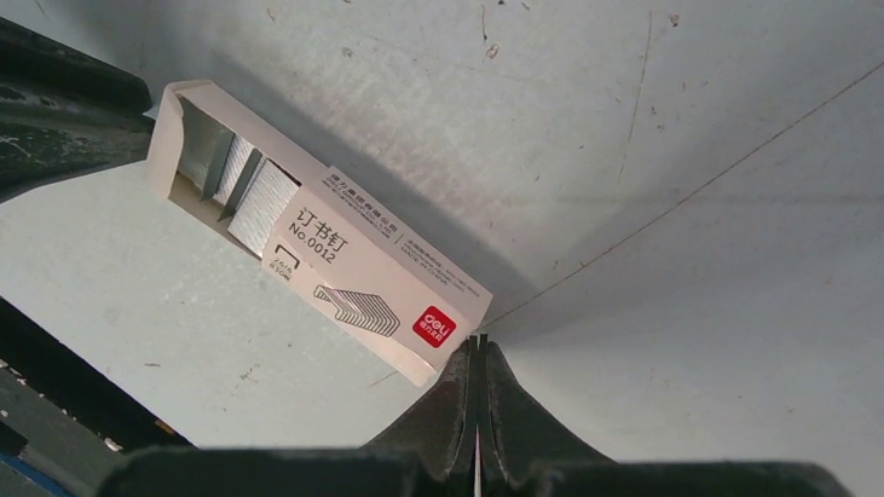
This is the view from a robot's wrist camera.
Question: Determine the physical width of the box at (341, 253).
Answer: About 3.1 centimeters.

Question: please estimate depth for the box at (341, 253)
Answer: About 12.5 centimeters.

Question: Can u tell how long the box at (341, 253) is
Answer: About 8.9 centimeters.

